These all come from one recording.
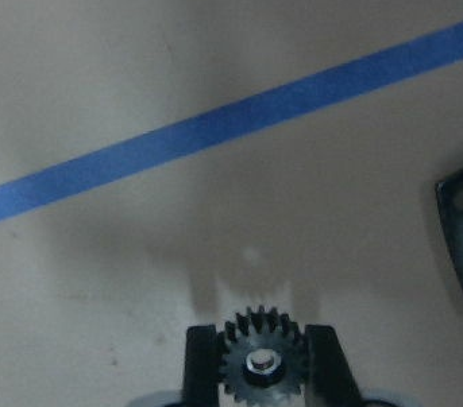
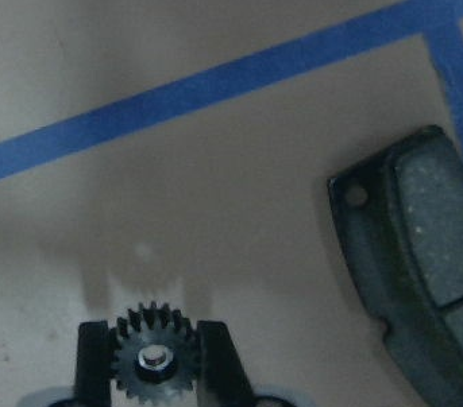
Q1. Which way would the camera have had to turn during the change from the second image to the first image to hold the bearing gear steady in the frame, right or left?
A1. right

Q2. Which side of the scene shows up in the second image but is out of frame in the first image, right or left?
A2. right

